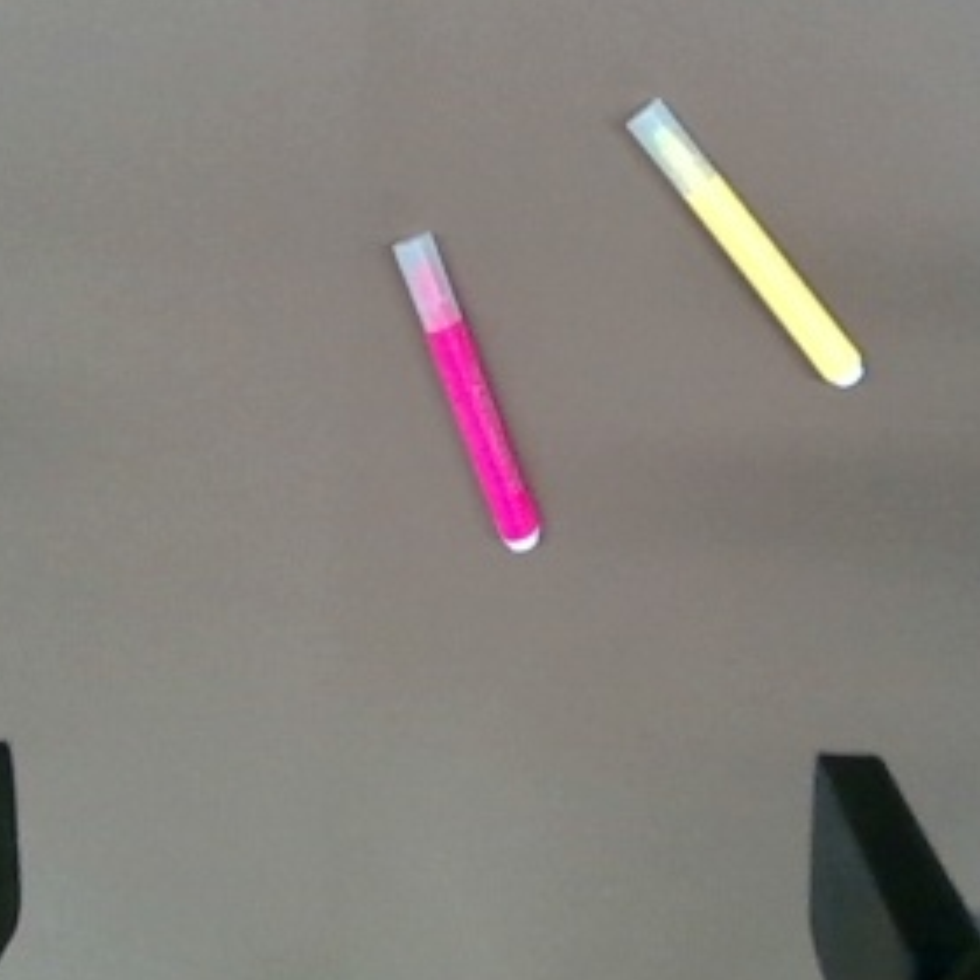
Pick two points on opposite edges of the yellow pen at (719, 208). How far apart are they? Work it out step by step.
Physical size: about 13.6 cm
Endpoints: (641, 109), (857, 384)
Size in the image = sqrt((857 - 641)^2 + (384 - 109)^2) = 350 px
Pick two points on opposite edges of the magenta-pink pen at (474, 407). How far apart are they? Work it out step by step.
Physical size: about 13.2 cm
Endpoints: (411, 241), (528, 548)
Size in the image = sqrt((528 - 411)^2 + (548 - 241)^2) = 329 px
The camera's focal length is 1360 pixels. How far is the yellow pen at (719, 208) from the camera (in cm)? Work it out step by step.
Depth = focal length * physical size / size in the image = 1360 * 13.6 / 350 = 52.8 cm
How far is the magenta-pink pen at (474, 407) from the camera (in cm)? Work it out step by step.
Depth = focal length * physical size / size in the image = 1360 * 13.2 / 329 = 54.6 cm
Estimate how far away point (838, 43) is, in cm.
49.1
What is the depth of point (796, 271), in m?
0.514
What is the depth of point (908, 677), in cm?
55.9
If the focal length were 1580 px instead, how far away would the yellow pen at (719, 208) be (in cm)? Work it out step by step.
Depth = focal length * physical size / size in the image = 1580 * 13.6 / 350 = 61.4 cm
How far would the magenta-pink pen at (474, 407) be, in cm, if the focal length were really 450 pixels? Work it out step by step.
Depth = focal length * physical size / size in the image = 450 * 13.2 / 329 = 18.1 cm
